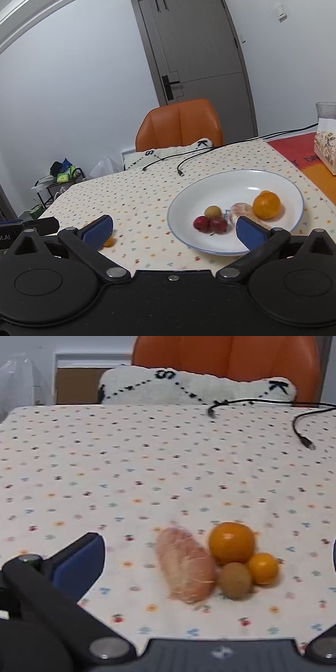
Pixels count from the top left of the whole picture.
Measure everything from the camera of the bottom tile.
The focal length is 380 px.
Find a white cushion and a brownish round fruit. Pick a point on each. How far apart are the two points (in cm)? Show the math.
White cushion: at (197, 385), depth ~ 88.2 cm
Brownish round fruit: at (234, 581), depth ~ 25.7 cm
Difference in the image plane ~ 25.0 cm
Depth difference = 88.2 - 25.7 = 62.5 cm
Total distance = sqrt(difference in the image plane**2 + depth difference**2) = sqrt(25.0**2 + 62.5**2) = 67.3 cm
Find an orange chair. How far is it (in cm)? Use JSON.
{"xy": [230, 342], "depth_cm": 97.4}
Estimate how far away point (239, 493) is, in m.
0.391
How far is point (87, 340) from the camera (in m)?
1.624
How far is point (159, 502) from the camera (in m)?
0.362
